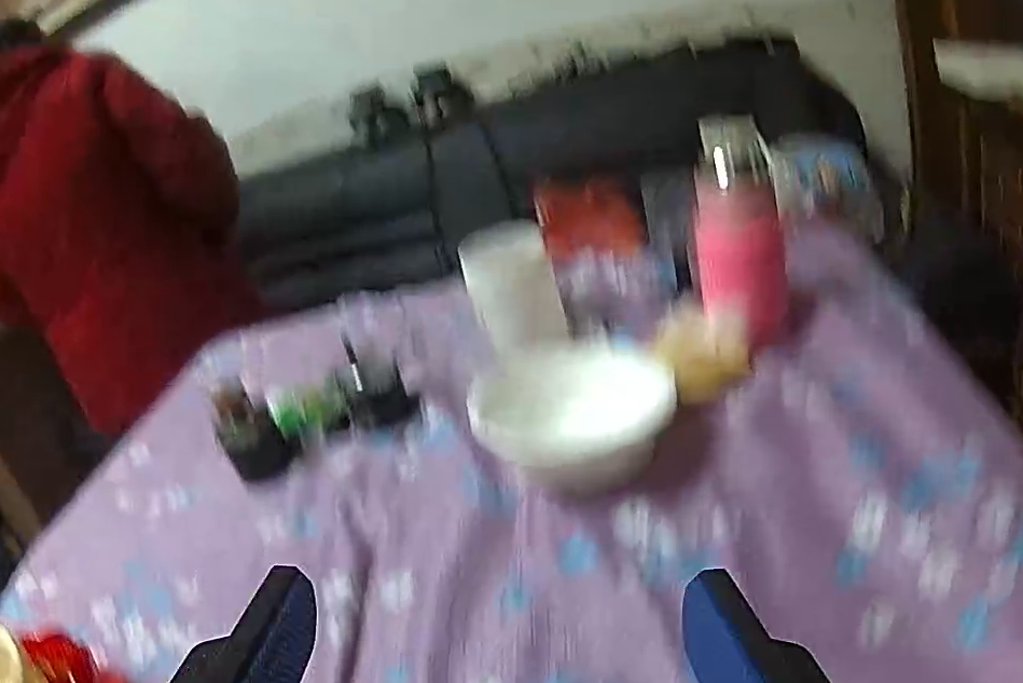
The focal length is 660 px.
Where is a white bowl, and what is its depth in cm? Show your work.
Location: (575, 413)
Opposite edges: (470, 418), (671, 418)
Span in pixels = 671 − 470 = 201 px
Real span ≈ 14.8 cm
Distance from the camera = focal length × real span / span in pixels = 660 × 14.8 / 201 = 48.6 cm
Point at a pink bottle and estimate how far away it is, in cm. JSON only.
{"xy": [736, 229], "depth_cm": 50.0}
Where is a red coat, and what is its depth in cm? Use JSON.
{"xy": [96, 200], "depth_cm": 86.9}
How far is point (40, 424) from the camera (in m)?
1.371
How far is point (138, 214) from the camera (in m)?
0.928
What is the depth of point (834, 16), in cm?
138.4
